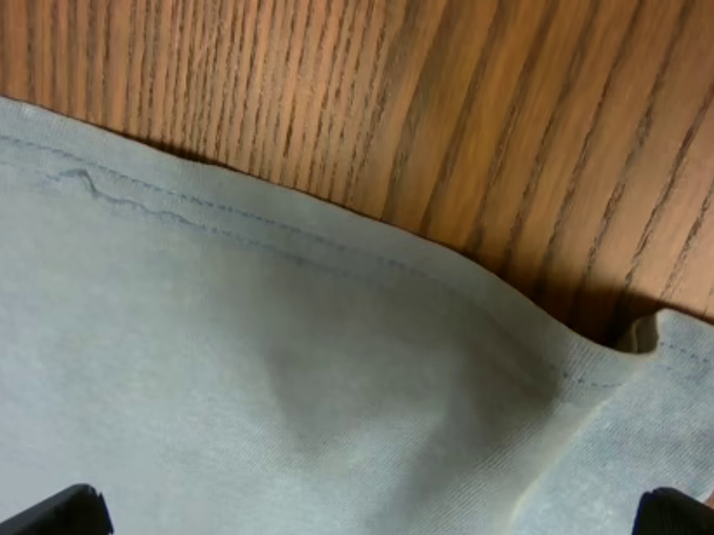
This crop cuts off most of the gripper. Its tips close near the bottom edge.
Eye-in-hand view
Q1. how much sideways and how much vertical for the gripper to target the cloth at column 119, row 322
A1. left 70 millimetres, up 3 millimetres

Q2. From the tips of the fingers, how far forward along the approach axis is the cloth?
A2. 69 millimetres

